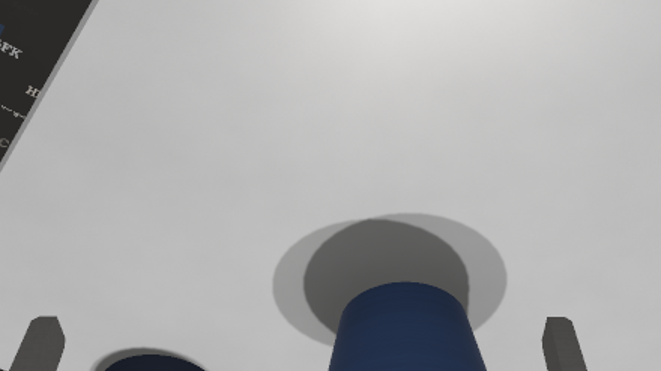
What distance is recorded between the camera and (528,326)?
1.266ft

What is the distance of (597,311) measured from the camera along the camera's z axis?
14.86 inches

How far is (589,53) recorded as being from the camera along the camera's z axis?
28.3 cm

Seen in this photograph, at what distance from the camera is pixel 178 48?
0.29m

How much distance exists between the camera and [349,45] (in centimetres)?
28.4

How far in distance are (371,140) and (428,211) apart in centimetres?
4.6

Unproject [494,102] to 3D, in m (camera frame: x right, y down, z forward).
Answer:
(0.064, -0.032, 0.299)

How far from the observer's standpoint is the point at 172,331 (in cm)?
39.5

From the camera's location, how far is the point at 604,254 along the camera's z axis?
1.154 ft

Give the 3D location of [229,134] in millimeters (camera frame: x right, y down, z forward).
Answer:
(-41, -21, 312)

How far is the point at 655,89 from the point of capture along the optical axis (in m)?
0.29

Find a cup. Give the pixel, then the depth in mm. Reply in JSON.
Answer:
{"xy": [407, 362], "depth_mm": 322}
